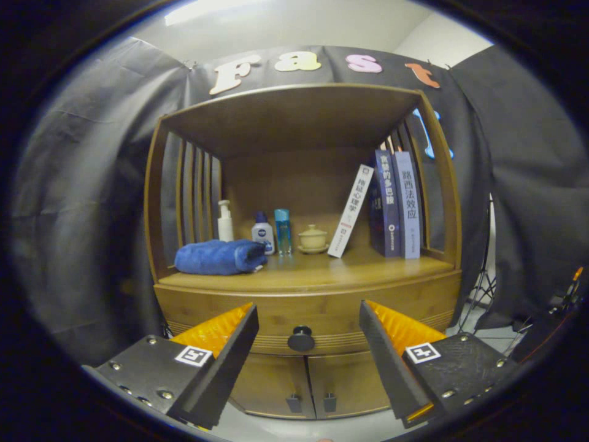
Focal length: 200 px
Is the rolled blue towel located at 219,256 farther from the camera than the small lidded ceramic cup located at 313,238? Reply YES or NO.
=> NO
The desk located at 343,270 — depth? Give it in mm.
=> 348mm
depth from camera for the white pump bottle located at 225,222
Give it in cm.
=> 54.8cm
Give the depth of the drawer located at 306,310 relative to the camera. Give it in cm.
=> 26.7cm
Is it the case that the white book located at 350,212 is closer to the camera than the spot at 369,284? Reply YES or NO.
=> NO
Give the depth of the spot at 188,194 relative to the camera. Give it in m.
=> 0.450m
